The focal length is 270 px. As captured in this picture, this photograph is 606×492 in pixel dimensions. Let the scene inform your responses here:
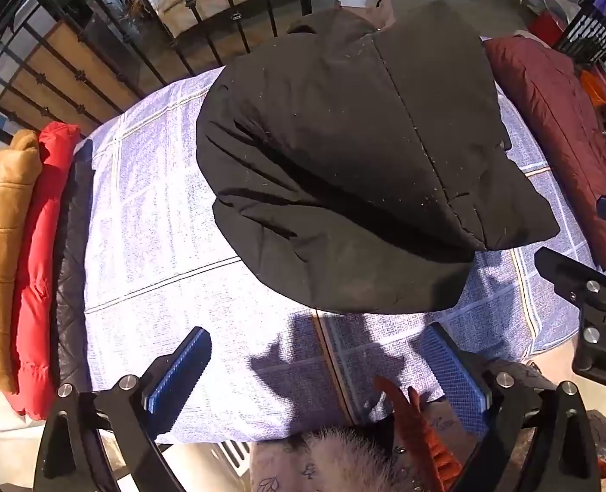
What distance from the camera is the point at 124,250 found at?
0.350 meters

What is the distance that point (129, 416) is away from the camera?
1.92 inches

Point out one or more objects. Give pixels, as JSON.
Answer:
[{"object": "black padded jacket", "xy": [352, 154]}]

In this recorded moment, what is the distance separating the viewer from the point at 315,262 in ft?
0.907

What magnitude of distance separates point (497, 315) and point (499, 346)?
0.142ft

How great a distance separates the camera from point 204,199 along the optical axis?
1.122 ft

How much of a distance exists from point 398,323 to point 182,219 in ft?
1.029

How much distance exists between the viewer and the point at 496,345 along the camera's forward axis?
0.257 meters

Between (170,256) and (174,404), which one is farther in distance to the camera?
(170,256)

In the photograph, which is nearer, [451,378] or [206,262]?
[451,378]

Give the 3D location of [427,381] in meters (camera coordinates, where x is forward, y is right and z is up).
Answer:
(0.263, 0.149, -0.165)

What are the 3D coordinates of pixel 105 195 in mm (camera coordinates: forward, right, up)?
(375, -360, 93)

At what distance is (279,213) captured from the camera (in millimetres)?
286

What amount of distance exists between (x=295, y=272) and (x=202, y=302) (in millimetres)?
135

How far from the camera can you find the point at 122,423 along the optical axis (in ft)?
0.149

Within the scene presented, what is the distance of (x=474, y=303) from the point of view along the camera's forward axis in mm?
271
